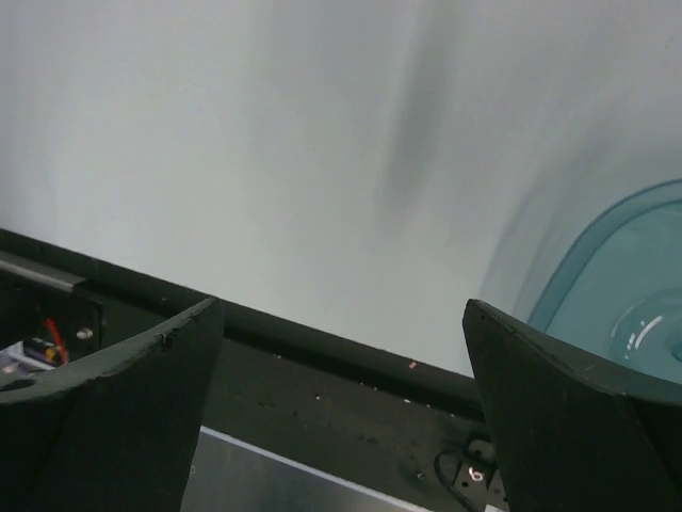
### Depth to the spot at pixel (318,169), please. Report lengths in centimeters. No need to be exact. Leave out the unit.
36

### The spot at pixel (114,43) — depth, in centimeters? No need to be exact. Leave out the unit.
38

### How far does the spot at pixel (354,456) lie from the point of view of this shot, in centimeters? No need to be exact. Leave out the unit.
43

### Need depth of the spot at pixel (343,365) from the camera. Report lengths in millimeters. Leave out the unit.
414

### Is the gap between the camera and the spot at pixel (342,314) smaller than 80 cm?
Yes.

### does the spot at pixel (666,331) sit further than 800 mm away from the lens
No.

